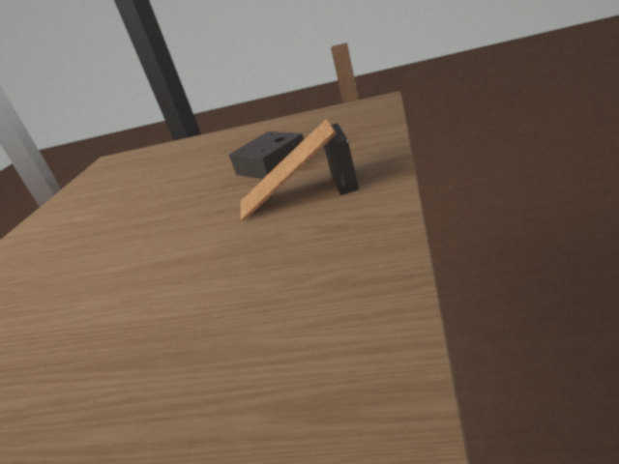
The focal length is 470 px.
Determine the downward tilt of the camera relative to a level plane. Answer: around 30 degrees
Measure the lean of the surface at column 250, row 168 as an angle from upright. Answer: around 0 degrees
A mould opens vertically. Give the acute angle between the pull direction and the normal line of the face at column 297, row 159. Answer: around 29 degrees
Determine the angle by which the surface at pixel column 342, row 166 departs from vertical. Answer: around 0 degrees
